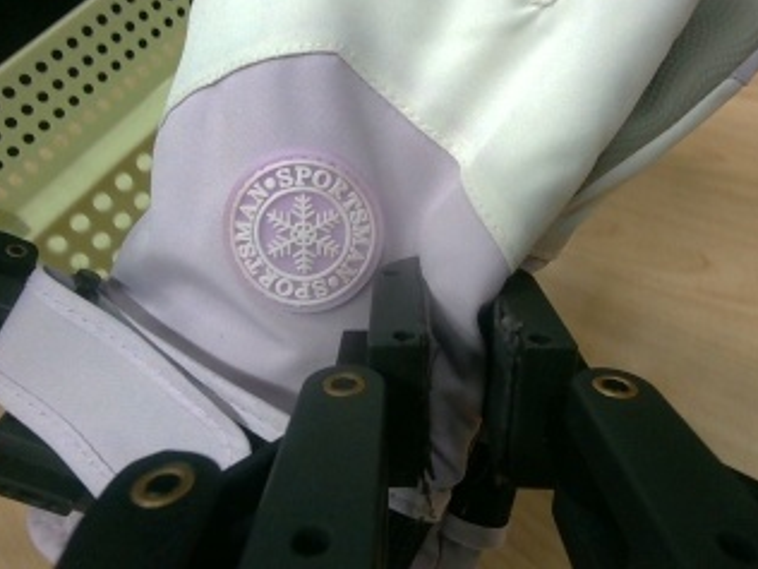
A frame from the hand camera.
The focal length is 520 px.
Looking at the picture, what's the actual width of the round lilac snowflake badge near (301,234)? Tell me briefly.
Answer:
My estimate is 3 cm.
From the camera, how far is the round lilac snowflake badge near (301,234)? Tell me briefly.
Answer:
That's 10 cm.
